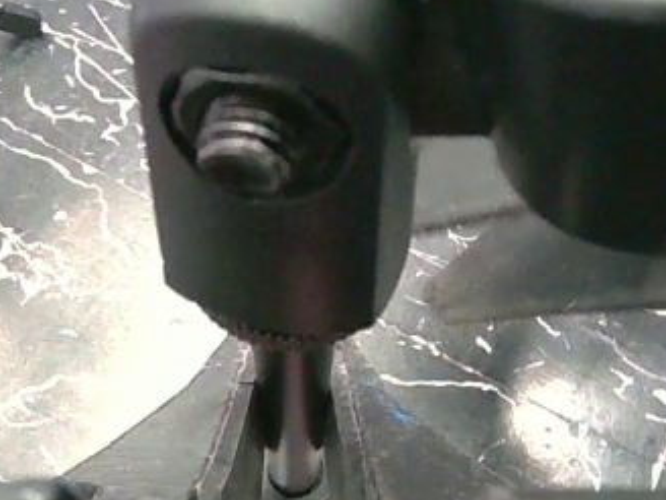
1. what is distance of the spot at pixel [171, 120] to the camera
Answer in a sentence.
The distance from the camera to the spot at pixel [171, 120] is 6.5 cm.
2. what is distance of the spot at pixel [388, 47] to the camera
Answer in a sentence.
The distance from the camera to the spot at pixel [388, 47] is 6.0 cm.
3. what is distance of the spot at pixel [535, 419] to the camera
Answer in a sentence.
The distance from the camera to the spot at pixel [535, 419] is 35.0 cm.
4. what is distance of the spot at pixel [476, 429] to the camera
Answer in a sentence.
The distance from the camera to the spot at pixel [476, 429] is 34.5 cm.
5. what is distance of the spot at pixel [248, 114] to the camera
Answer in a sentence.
The distance from the camera to the spot at pixel [248, 114] is 6.1 cm.
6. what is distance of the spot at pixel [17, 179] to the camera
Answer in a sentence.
The distance from the camera to the spot at pixel [17, 179] is 36.9 cm.
